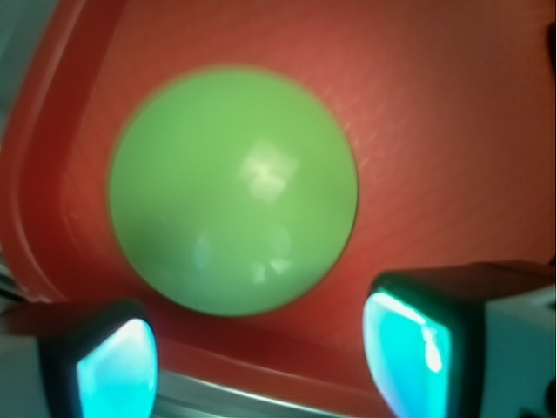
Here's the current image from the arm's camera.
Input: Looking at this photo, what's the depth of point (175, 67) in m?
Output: 0.109
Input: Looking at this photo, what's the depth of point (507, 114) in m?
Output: 0.124
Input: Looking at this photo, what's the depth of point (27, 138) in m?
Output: 0.089
